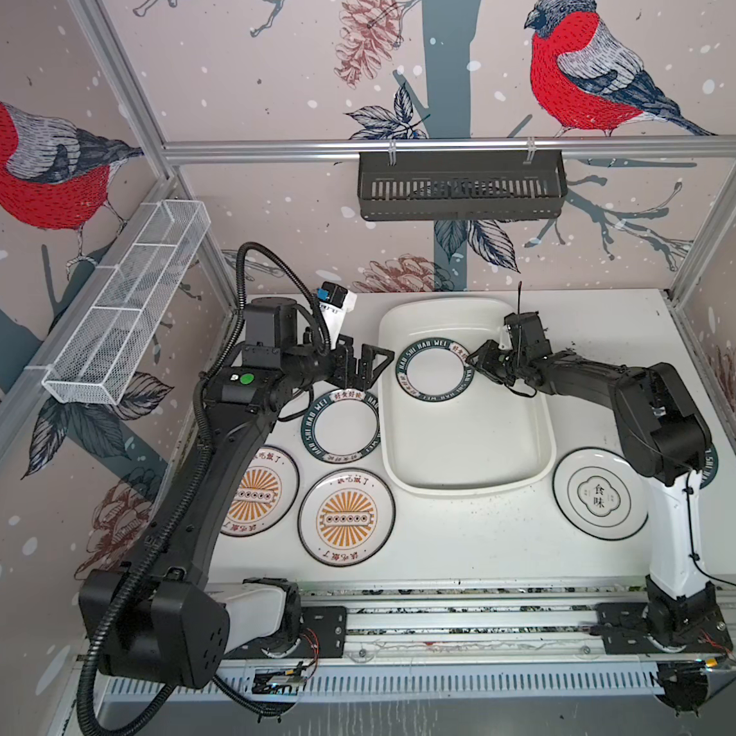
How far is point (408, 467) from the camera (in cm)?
92.6
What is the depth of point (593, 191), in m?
1.050
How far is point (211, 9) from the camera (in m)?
0.788
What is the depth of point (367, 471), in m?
0.916
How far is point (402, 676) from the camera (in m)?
0.717
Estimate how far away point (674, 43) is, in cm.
83.6
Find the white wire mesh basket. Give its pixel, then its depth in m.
(99, 359), 0.718 m
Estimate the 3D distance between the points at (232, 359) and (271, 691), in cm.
54.1
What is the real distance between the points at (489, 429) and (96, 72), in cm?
96.8
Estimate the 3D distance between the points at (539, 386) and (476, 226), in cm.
47.6
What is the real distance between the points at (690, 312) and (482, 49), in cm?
85.2
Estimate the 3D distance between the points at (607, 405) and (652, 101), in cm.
65.0
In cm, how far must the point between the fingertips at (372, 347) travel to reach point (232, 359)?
23.8
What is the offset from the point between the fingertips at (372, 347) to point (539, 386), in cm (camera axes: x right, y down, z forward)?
28.5, 7.0, 5.0
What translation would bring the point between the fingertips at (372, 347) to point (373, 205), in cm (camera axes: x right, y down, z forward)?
-1.9, -27.9, 16.2
